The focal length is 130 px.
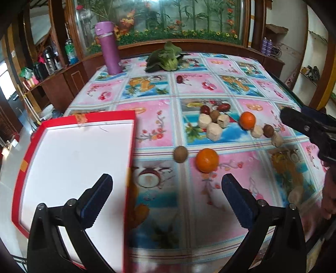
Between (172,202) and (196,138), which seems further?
(196,138)

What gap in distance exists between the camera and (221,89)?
303mm

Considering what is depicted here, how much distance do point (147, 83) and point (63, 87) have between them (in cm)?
130.2

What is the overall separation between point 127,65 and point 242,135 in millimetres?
504

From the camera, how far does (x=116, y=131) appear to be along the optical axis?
222 millimetres

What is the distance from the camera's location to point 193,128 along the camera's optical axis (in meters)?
0.224

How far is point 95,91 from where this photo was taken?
1.122 feet

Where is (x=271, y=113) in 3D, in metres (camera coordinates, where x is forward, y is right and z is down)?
(0.244, 0.266, -0.063)

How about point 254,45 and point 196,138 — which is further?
point 254,45

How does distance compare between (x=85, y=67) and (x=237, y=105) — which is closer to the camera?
(x=237, y=105)

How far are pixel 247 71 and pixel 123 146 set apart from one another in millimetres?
547

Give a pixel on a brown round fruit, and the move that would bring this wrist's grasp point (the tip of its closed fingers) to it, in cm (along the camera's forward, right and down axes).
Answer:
[180,153], offset (4.3, 2.0, -1.4)

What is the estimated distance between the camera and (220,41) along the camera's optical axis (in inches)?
38.62

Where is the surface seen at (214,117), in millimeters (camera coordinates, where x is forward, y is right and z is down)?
(218, 86, -37)

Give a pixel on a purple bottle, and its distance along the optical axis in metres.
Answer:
[109, 48], 0.340 metres

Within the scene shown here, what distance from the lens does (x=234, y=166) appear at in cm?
17.2

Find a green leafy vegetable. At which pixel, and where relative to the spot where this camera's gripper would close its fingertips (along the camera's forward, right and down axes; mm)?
(166, 57), offset (215, -1, -284)

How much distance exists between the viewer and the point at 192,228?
124mm

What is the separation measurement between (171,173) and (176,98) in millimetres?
178

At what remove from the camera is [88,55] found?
0.963 metres
